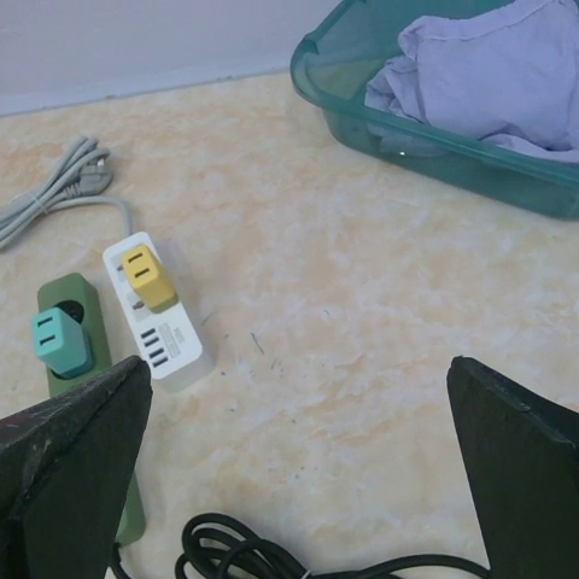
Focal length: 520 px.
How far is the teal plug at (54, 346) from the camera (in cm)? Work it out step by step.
Actual span ~ 4.0 cm
Opposite edges: (35, 354), (83, 334)
Span in the image = sqrt((83 - 35)**2 + (354 - 334)**2) = 52 px
Depth = focal length * actual span / span in the image = 520 * 4.0 / 52 = 40.0 cm
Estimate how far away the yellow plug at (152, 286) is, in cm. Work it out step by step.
Actual span ~ 5.7 cm
Opposite edges: (130, 250), (166, 309)
Span in the image = sqrt((166 - 130)**2 + (309 - 250)**2) = 69 px
Depth = focal length * actual span / span in the image = 520 * 5.7 / 69 = 43.0 cm
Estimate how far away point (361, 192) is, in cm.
52.9
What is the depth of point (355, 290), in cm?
47.1
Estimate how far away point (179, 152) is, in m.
0.602
